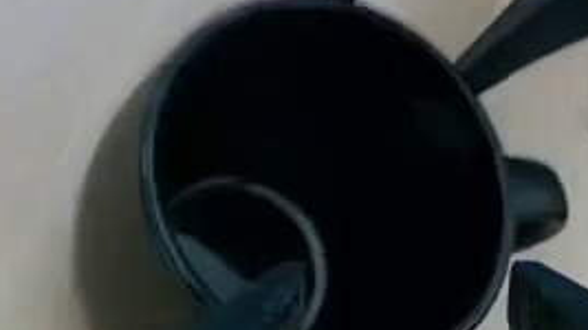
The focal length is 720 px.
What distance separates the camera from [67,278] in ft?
0.752

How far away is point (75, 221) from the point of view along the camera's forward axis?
237mm

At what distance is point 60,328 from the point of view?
0.732ft

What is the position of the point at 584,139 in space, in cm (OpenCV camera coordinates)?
(13.7, -1.2, 32.7)

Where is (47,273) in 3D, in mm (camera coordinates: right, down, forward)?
(-77, 34, 227)

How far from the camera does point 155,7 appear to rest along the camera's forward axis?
27.5 centimetres

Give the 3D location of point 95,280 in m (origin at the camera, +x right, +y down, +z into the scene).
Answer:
(-0.063, 0.037, 0.232)

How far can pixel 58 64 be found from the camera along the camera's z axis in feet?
0.833

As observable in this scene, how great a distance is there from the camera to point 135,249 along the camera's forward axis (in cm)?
23.9

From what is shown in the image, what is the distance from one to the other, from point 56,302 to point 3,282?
17 mm

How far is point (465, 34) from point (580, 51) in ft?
0.224

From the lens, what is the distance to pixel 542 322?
8.9 centimetres

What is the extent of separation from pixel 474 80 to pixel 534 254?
0.360ft

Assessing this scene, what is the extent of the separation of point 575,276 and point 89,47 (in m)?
0.216

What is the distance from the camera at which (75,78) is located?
0.254m

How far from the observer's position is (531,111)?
0.322 meters
